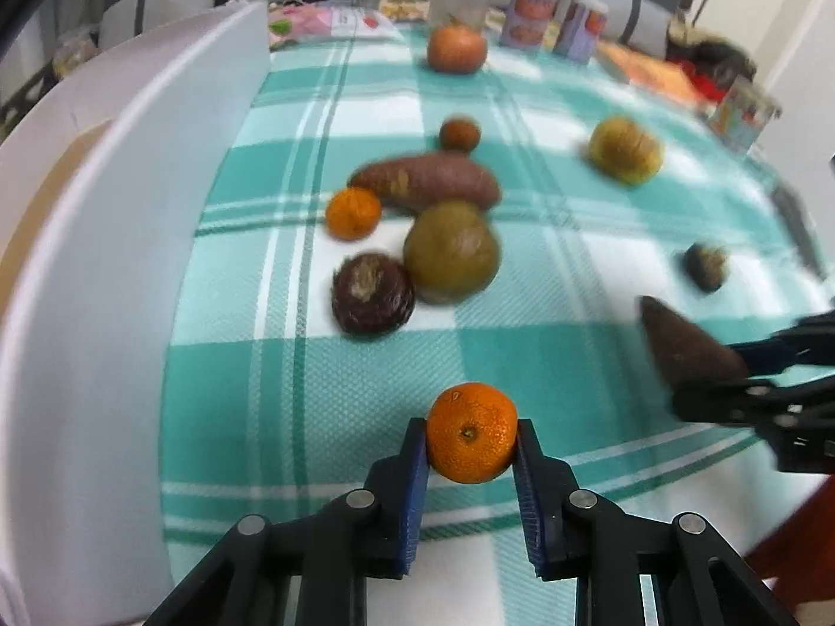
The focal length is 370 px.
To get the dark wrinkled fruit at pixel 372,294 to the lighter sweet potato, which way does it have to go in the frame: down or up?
up
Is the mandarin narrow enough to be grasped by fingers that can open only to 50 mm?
yes
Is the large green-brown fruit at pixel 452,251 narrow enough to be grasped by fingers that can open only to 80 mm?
yes
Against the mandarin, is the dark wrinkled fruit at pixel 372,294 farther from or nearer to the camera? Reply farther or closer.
farther
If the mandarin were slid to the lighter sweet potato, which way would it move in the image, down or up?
up
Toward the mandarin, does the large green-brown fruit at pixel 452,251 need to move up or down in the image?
down
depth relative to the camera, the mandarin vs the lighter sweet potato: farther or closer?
closer
